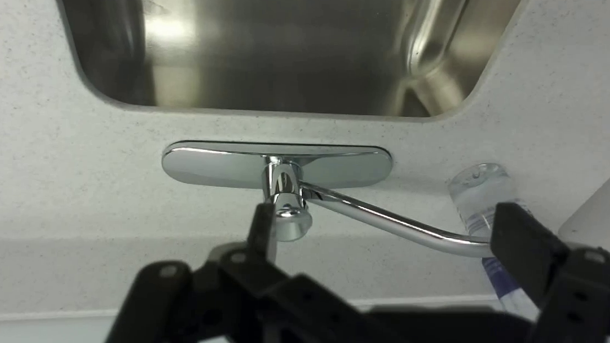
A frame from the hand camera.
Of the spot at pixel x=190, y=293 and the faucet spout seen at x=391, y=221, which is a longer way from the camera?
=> The faucet spout seen at x=391, y=221.
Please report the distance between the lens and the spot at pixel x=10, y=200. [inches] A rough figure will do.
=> 18 in.
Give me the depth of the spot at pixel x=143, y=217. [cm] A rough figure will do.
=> 50 cm.
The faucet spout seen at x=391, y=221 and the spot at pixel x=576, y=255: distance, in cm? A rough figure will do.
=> 27 cm.
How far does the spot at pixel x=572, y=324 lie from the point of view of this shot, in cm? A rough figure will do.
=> 8 cm.
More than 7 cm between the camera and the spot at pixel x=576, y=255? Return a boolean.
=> True
